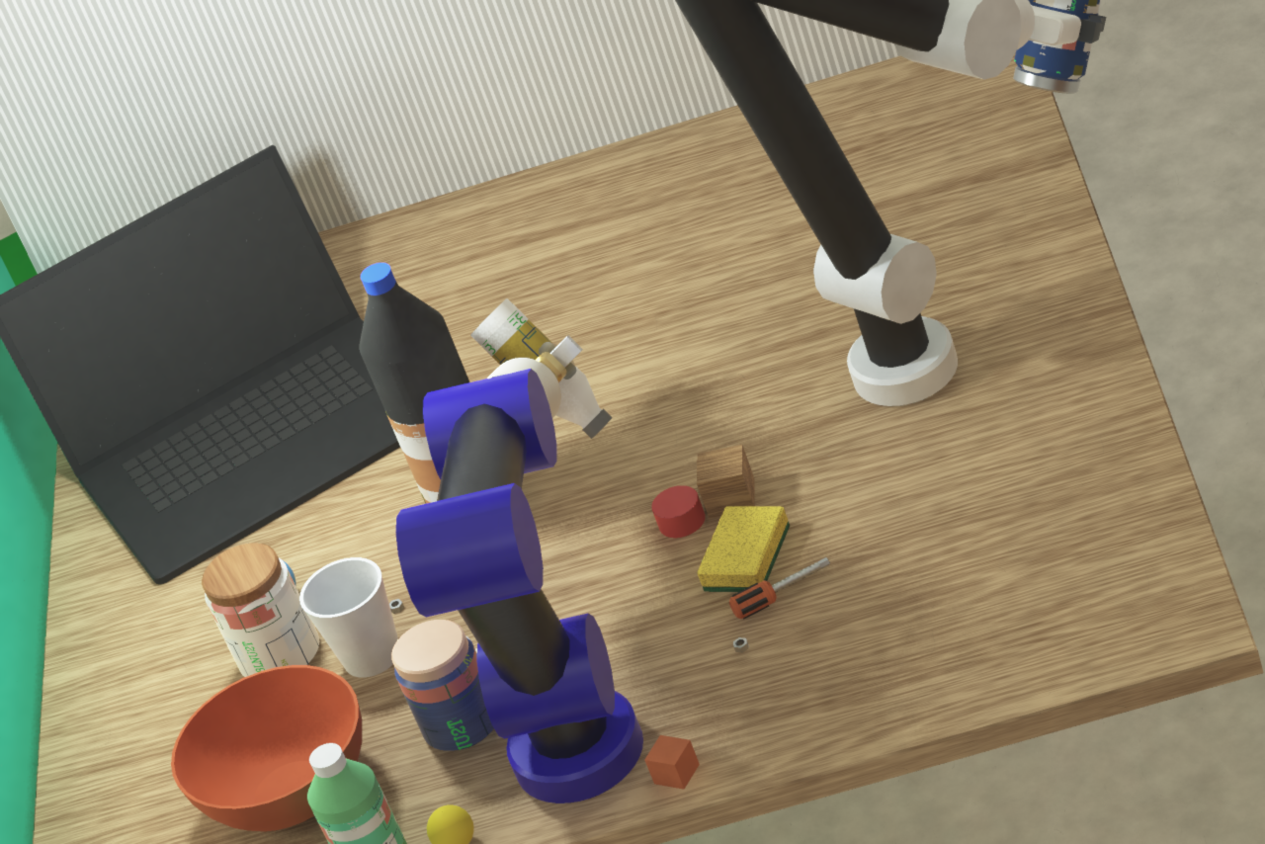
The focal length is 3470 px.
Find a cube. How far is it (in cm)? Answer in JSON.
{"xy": [672, 762], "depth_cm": 309.8}
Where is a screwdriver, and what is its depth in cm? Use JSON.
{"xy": [767, 592], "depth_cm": 325.7}
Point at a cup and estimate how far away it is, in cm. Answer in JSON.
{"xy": [353, 615], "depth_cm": 329.9}
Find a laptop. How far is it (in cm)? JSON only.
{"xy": [201, 367], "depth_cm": 376.3}
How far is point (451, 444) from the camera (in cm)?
313.6
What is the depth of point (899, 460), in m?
3.381
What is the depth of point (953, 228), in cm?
364.7
